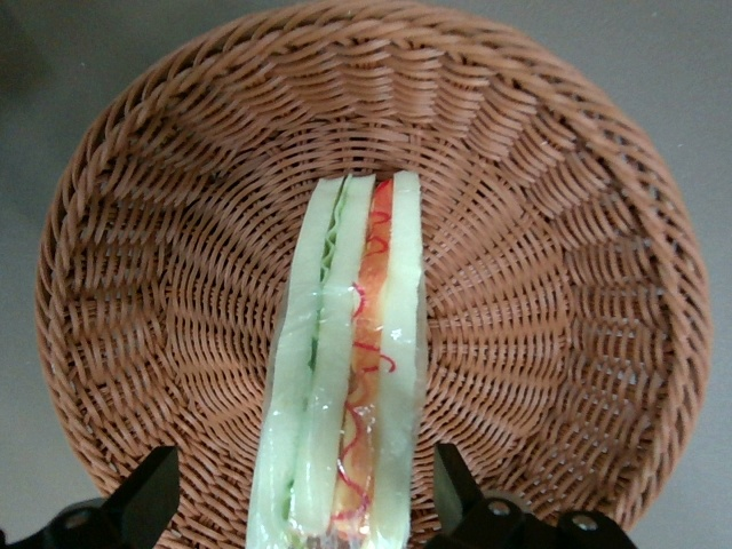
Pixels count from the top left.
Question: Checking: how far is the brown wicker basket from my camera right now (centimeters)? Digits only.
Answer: 22.6

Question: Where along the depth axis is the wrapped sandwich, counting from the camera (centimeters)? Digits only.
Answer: 14.6

